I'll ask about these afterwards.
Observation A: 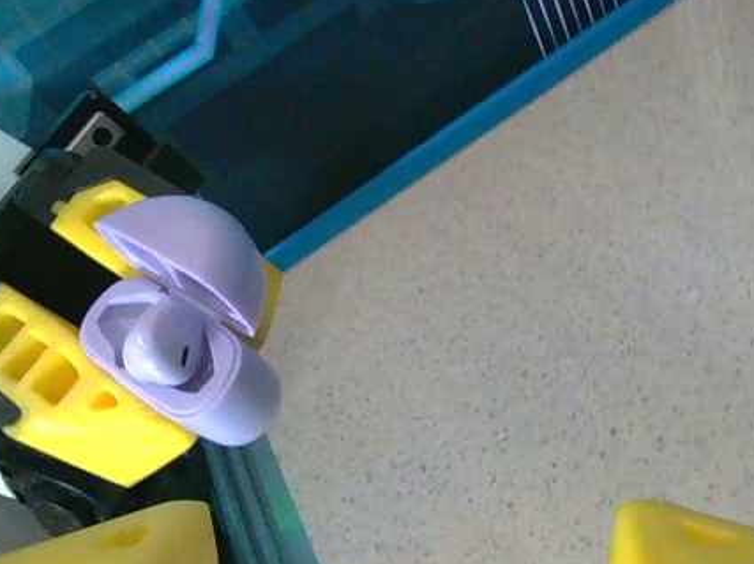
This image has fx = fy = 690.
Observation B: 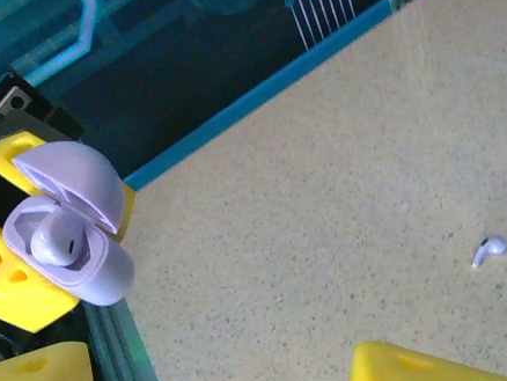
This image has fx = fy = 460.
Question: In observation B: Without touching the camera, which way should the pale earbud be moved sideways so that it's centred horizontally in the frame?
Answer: right

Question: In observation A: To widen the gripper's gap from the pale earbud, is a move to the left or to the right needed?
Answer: right

